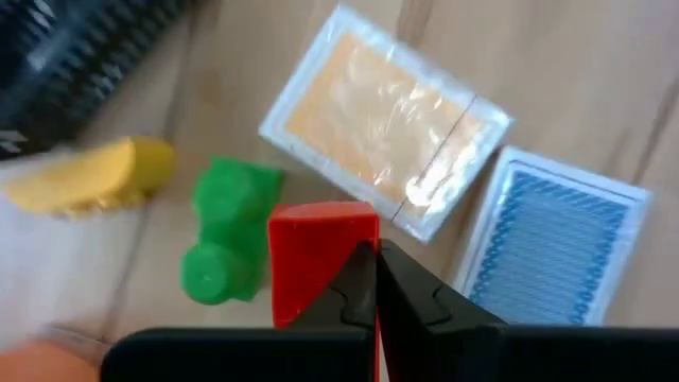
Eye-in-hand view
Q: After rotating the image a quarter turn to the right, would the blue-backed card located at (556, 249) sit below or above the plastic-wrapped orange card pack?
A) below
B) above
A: A) below
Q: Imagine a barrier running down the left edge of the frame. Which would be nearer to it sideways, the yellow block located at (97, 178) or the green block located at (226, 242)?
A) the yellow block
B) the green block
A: A) the yellow block
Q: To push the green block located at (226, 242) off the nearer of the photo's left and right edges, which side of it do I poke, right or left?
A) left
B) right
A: B) right
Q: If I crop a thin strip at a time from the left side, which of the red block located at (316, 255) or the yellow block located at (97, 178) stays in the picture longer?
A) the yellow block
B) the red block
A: B) the red block
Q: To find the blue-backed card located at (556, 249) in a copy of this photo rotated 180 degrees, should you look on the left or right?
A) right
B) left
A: B) left
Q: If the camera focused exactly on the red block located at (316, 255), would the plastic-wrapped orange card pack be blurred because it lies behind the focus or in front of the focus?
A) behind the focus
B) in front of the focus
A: A) behind the focus
